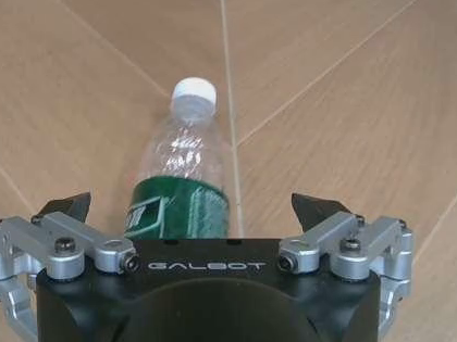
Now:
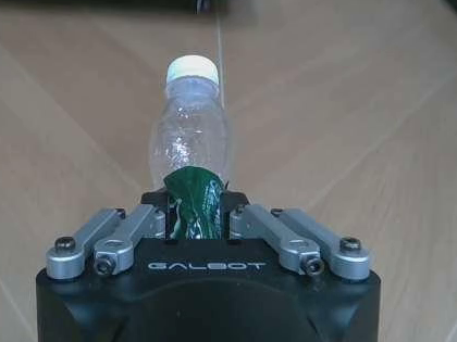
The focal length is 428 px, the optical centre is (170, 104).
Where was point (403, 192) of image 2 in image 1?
[410, 70]
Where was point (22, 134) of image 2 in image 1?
[5, 14]
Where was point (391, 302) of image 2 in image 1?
[397, 169]
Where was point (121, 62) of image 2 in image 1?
out of view
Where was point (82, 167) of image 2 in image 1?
[72, 46]
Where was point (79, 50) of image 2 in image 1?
out of view
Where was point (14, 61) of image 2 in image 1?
out of view
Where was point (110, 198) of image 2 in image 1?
[103, 75]
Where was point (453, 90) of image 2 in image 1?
out of view
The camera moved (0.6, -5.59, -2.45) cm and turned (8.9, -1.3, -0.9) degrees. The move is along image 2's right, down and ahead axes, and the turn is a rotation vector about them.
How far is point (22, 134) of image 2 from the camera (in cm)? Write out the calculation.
In image 1: (5, 14)
Lens distortion: small
Without the rotation = (5, 14) rotated by (-8.9, 1.3, 0.9) degrees = (20, 80)
Disparity in y = 80 - 134 = -54 px
Pixels from centre = 80 - 104 = -24 px
Depth = (focal length * move down - pixels from centre * move ahead) / disparity = (428 * (-5.59) - (-24) * (-2.45)) / (-54) = (-2392.52 - 58.8) / (-54) = -2451.32 / (-54) = 45.4 cm
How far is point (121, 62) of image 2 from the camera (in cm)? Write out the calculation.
In image 1: out of view, so can't triangulate
Depth ~ 56.2 cm
